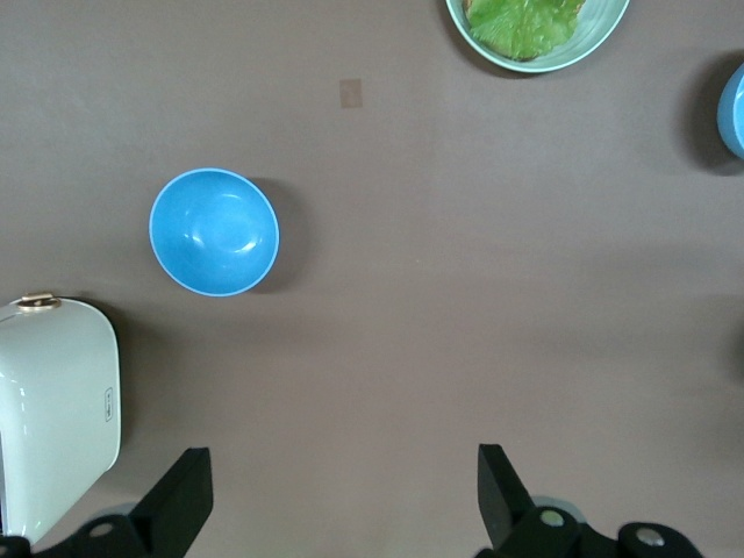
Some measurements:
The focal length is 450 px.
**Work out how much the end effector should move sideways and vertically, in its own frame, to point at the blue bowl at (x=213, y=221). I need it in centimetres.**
17.4 centimetres left, then 10.2 centimetres up

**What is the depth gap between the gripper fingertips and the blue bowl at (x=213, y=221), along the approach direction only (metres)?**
0.354 metres

